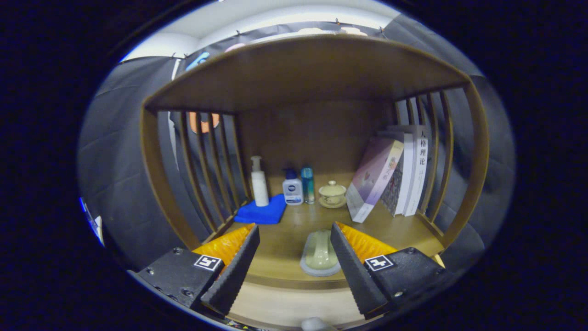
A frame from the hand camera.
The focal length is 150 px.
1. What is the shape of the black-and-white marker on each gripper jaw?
Each marker on the gripper jaws is square.
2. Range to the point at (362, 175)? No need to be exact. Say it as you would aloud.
Forty centimetres.
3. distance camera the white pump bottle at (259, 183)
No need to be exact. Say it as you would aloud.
Forty-six centimetres.
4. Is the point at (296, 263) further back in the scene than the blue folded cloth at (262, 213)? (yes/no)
No.
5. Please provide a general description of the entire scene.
A wide-angle view shows a two-jawed gripper in front of an open wooden shelf unit with slatted sides. The shelf holds several bottles, a blue cloth, a lidded cup and some books, with a pale green object between the jaws. Dark grey curtains are visible on both sides.
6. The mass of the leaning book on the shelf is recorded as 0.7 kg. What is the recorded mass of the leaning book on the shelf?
The recorded mass of the leaning book is 0.7 kg.
